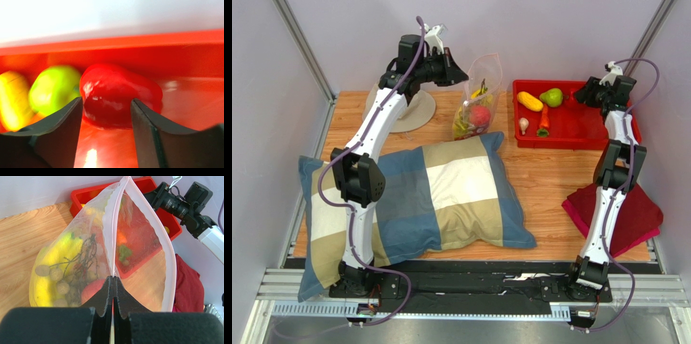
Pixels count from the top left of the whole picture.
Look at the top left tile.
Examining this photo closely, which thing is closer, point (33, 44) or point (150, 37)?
point (150, 37)

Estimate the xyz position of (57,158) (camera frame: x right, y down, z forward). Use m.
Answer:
(-0.029, 0.039, 0.077)

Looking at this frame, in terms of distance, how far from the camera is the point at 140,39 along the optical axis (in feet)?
0.47

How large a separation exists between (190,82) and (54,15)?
0.18 m

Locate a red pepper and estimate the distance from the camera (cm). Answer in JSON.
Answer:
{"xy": [118, 92], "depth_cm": 14.3}

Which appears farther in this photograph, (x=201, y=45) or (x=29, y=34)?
(x=29, y=34)

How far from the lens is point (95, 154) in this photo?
0.20 metres

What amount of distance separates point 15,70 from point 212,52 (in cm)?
27.8

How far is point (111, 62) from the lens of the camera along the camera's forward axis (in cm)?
17.7

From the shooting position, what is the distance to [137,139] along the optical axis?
0.383ft

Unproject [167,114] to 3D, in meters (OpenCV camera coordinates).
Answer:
(0.068, 0.038, 0.186)

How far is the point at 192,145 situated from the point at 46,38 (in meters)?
0.23

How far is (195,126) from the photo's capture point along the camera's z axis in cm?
17.4

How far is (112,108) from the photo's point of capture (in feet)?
0.47

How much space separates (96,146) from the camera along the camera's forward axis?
204mm

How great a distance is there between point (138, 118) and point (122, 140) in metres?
0.10

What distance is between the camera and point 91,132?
212mm

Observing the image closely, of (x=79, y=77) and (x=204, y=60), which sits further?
(x=79, y=77)
